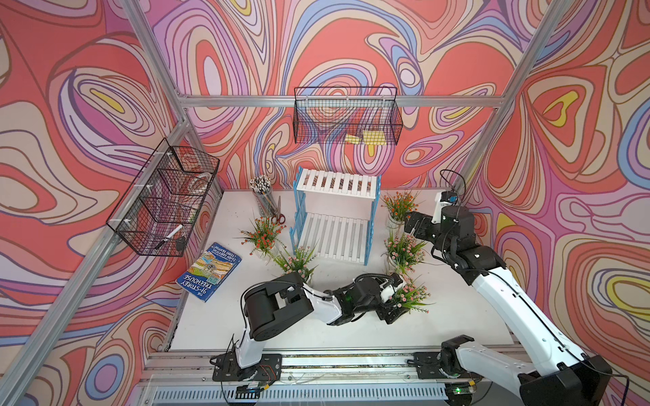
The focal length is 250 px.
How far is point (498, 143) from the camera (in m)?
0.99
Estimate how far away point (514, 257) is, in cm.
88.8
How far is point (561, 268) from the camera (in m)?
0.70
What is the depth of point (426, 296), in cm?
75.7
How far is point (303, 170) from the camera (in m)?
0.91
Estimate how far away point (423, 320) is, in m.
0.84
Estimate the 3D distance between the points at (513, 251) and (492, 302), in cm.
53.1
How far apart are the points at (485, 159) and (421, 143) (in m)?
0.28
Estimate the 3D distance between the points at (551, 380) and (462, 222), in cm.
29.1
